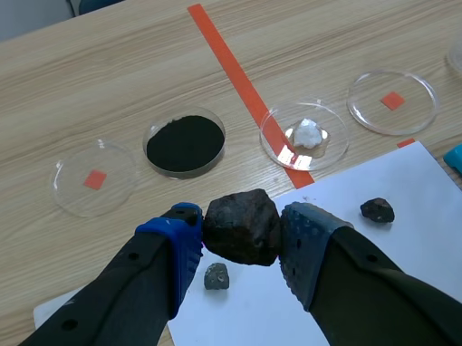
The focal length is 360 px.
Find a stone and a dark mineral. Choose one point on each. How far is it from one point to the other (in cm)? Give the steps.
Stone: pixel (241, 225), depth ≈ 12.9 cm
Dark mineral: pixel (378, 210), depth ≈ 31.0 cm
Gap across the image ≈ 13.5 cm
Depth gap = 31.0 - 12.9 = 18.1 cm
Distance = √(gap across the image² + depth gap²) = √(13.5² + 18.1²) = 22.6 cm
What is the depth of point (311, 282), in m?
0.122
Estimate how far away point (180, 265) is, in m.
0.122
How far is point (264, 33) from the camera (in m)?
0.451
